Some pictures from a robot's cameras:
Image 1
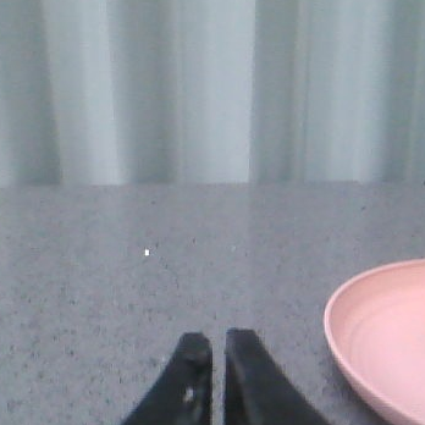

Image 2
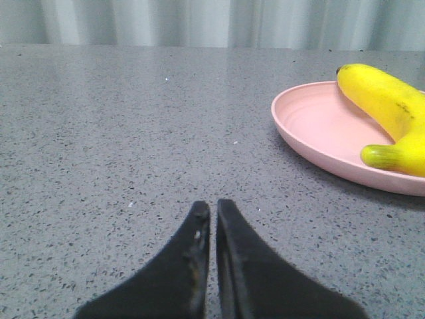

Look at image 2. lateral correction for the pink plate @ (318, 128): right
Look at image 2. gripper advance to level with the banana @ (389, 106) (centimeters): 19.0
